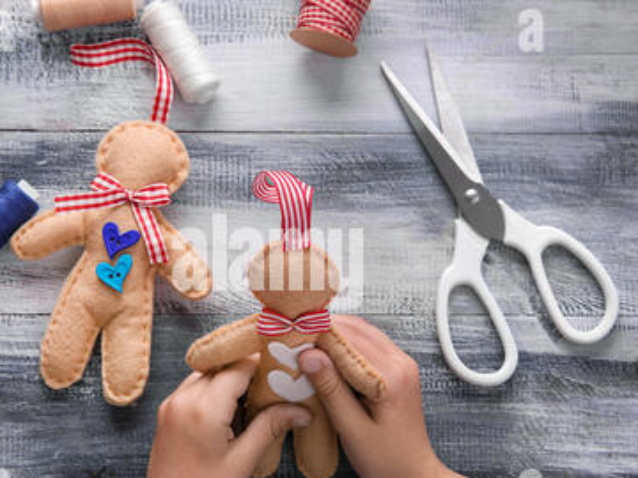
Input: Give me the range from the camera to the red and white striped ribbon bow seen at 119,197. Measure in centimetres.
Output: 59 centimeters.
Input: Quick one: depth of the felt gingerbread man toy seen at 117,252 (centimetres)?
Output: 59 centimeters.
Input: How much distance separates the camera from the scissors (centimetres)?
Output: 61 centimeters.
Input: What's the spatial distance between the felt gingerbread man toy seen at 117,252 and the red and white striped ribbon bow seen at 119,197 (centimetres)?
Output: 3 centimeters.
